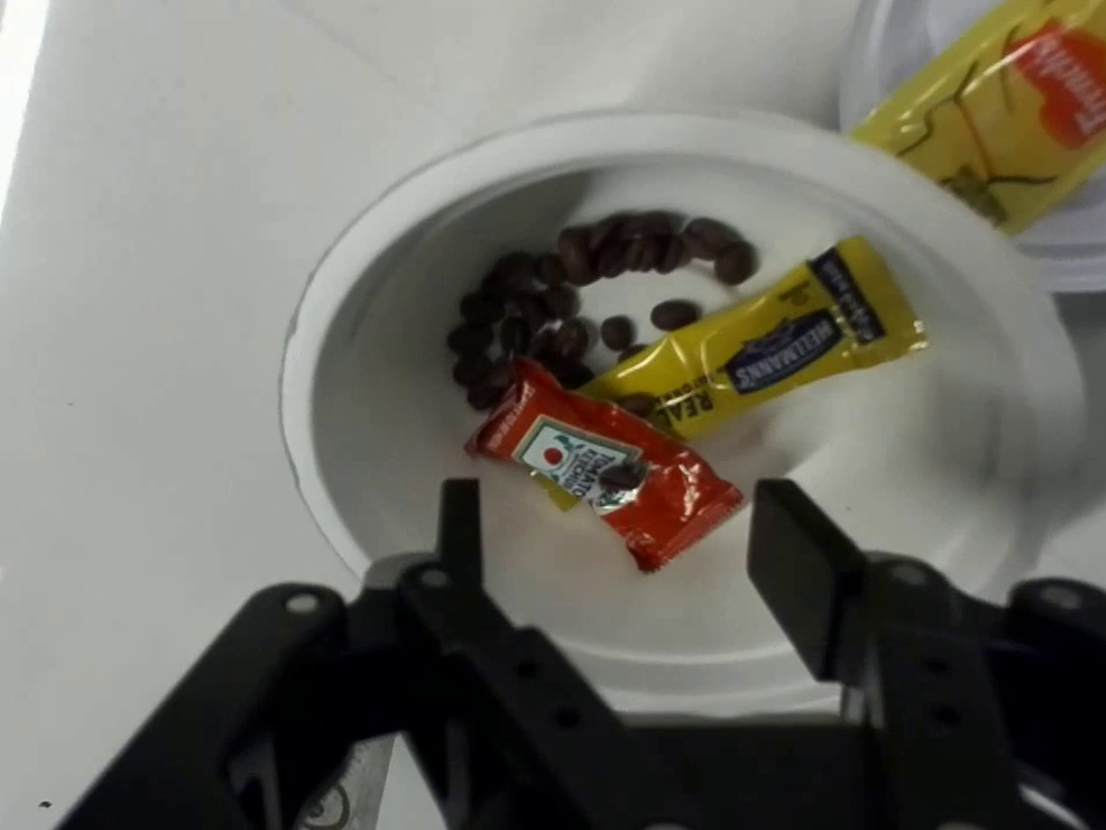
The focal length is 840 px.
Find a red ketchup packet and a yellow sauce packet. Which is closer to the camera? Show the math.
Red ketchup packet: at (557, 430), depth ≈ 21.0 cm
Yellow sauce packet: at (833, 324), depth ≈ 17.7 cm
Comparison: 17.7 < 21.0
Closer to the camera: yellow sauce packet
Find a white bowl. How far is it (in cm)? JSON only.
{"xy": [925, 442], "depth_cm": 18.5}
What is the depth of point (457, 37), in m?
0.178
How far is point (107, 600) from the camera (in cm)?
35.0
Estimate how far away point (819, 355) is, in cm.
18.1
